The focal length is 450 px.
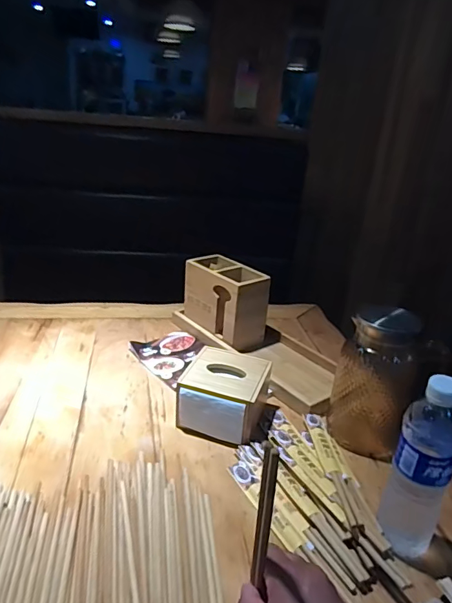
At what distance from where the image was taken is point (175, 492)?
0.570 meters

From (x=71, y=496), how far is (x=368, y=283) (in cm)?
141.4

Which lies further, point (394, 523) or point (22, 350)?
point (22, 350)

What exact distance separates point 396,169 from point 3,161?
1377mm

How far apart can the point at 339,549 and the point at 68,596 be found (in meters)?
0.293

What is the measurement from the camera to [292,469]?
0.612 meters

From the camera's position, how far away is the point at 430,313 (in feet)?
5.530

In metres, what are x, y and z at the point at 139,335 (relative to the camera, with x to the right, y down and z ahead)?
(-0.187, 0.073, 0.967)

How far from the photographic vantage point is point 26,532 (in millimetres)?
489

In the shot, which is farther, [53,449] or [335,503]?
[53,449]

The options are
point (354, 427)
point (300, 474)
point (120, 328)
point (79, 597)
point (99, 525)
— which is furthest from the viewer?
point (120, 328)

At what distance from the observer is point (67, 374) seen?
2.643 ft

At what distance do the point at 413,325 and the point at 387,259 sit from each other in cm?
114.4

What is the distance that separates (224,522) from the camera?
561 millimetres

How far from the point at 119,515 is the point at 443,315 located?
1.498 metres

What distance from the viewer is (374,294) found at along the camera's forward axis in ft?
5.704

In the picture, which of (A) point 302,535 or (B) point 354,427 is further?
(B) point 354,427

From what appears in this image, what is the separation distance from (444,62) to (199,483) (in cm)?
146.6

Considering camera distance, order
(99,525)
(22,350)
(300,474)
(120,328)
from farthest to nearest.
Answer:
1. (120,328)
2. (22,350)
3. (300,474)
4. (99,525)

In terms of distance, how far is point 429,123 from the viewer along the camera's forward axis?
1.491 metres

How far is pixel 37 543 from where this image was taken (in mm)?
481

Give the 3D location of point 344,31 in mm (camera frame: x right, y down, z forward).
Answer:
(429, -978, 1630)

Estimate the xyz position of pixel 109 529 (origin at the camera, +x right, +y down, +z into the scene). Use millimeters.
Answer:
(-131, 256, 506)
